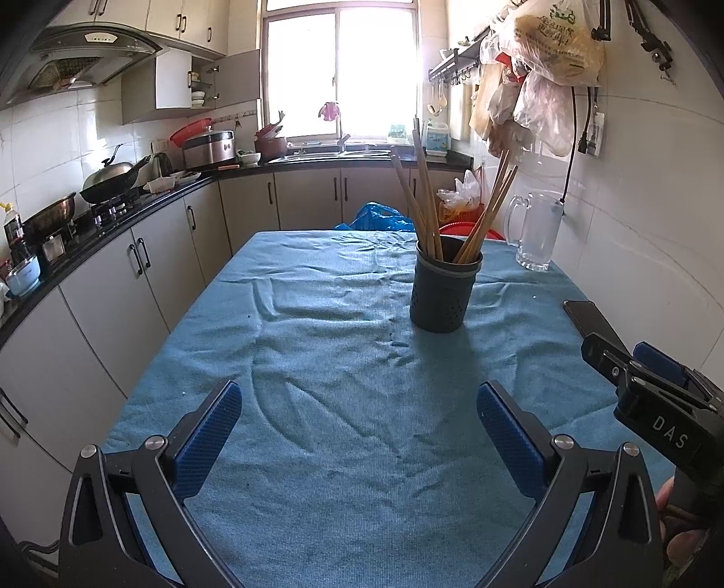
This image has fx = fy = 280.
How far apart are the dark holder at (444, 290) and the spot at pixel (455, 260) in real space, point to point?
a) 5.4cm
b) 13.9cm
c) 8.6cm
a) 5.4cm
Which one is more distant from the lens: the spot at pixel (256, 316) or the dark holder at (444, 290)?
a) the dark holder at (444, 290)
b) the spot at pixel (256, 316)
b) the spot at pixel (256, 316)
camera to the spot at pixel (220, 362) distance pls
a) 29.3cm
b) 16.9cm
a) 29.3cm
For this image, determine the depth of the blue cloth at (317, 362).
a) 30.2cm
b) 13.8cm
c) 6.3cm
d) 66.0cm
a) 30.2cm
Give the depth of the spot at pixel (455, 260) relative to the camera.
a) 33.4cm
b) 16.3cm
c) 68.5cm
a) 33.4cm
